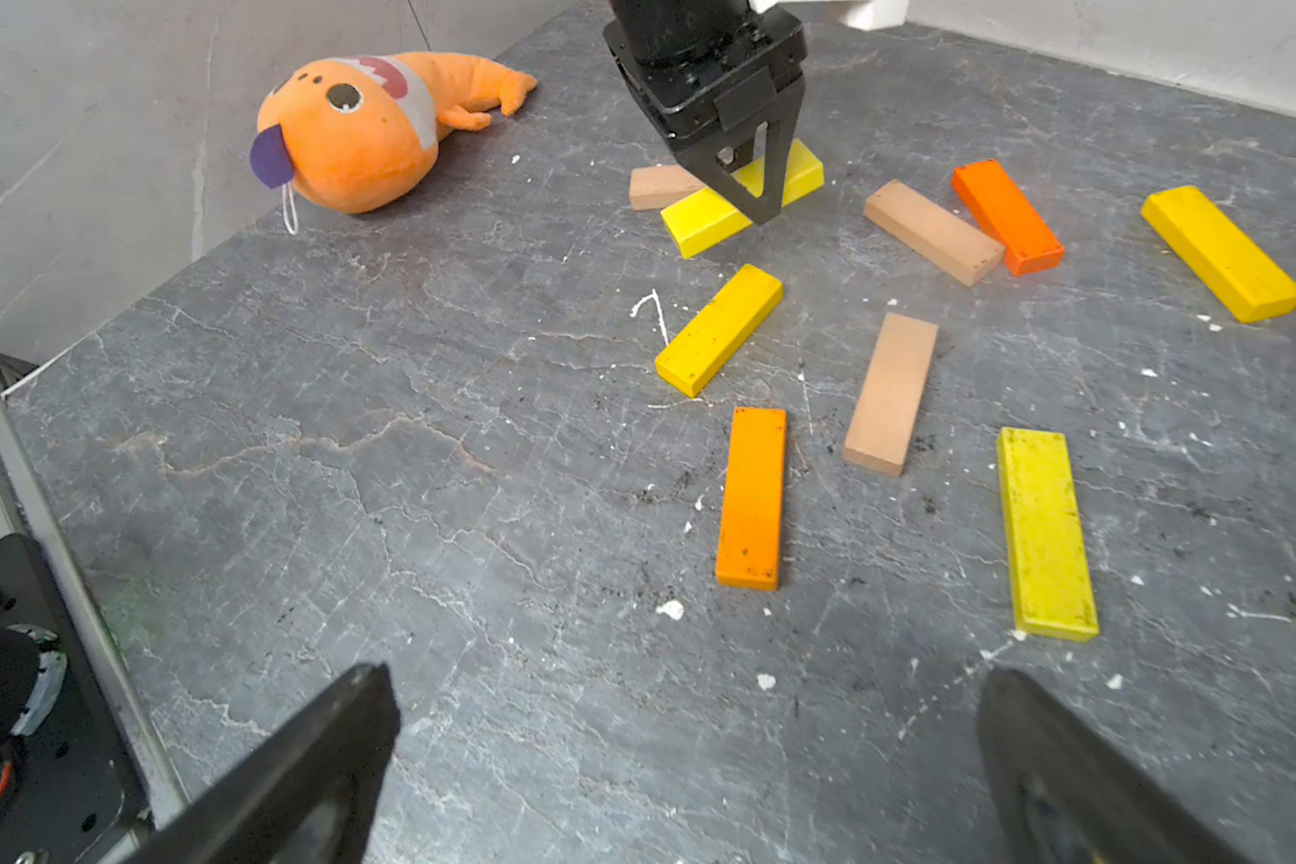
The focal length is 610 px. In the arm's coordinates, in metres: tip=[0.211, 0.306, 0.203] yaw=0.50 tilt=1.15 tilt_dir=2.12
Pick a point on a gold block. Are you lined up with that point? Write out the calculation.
Gold block: at (718, 330)
Going straight down, the gripper lands at: (753, 810)
Error right in the image ≈ -0.008 m
Error up in the image ≈ 0.217 m
Image right, in the arm's axes = (cos(yaw), sin(yaw)) = (cos(0.50), sin(0.50)) = (0.878, 0.479)
Image up, in the arm's axes = (-sin(yaw), cos(yaw)) = (-0.479, 0.878)
Move = error right × image right + error up × image up = -0.008 × (0.878, 0.479) + 0.217 × (-0.479, 0.878) = (-0.111, 0.187) m
New position = tip + move = (0.211, 0.306) + (-0.111, 0.187) = (0.100, 0.493) m
Length of the move = √((-0.111)² + 0.187²) = 0.217 m
Lined up (within 0.02 m)? 0.217 ≥ 0.02, so no
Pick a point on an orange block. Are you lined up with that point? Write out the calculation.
Orange block: at (752, 499)
Going straight down, the gripper lands at: (753, 810)
Error right in the image ≈ 0.006 m
Error up in the image ≈ 0.116 m
Image right, in the arm's axes = (cos(yaw), sin(yaw)) = (cos(0.50), sin(0.50)) = (0.878, 0.479)
Image up, in the arm's axes = (-sin(yaw), cos(yaw)) = (-0.479, 0.878)
Move = error right × image right + error up × image up = 0.006 × (0.878, 0.479) + 0.116 × (-0.479, 0.878) = (-0.050, 0.105) m
New position = tip + move = (0.211, 0.306) + (-0.050, 0.105) = (0.161, 0.411) m
Length of the move = √((-0.050)² + 0.105²) = 0.116 m
Lined up (within 0.02 m)? 0.116 ≥ 0.02, so no
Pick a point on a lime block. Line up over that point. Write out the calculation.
Lime block: at (1045, 534)
Going straight down, the gripper lands at: (753, 810)
Error right in the image ≈ 0.139 m
Error up in the image ≈ 0.093 m
Image right, in the arm's axes = (cos(yaw), sin(yaw)) = (cos(0.50), sin(0.50)) = (0.878, 0.479)
Image up, in the arm's axes = (-sin(yaw), cos(yaw)) = (-0.479, 0.878)
Move = error right × image right + error up × image up = 0.139 × (0.878, 0.479) + 0.093 × (-0.479, 0.878) = (0.077, 0.148) m
New position = tip + move = (0.211, 0.306) + (0.077, 0.148) = (0.288, 0.454) m
Length of the move = √(0.077² + 0.148²) = 0.167 m
Lined up already (within 0.02 m)? 0.167 ≥ 0.02, so no
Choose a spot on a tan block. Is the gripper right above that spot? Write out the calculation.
Tan block: at (890, 395)
Going straight down, the gripper lands at: (753, 810)
Error right in the image ≈ 0.083 m
Error up in the image ≈ 0.167 m
Image right, in the arm's axes = (cos(yaw), sin(yaw)) = (cos(0.50), sin(0.50)) = (0.878, 0.479)
Image up, in the arm's axes = (-sin(yaw), cos(yaw)) = (-0.479, 0.878)
Move = error right × image right + error up × image up = 0.083 × (0.878, 0.479) + 0.167 × (-0.479, 0.878) = (-0.007, 0.186) m
New position = tip + move = (0.211, 0.306) + (-0.007, 0.186) = (0.204, 0.492) m
Length of the move = √((-0.007)² + 0.186²) = 0.186 m
Lined up (within 0.02 m)? 0.186 ≥ 0.02, so no
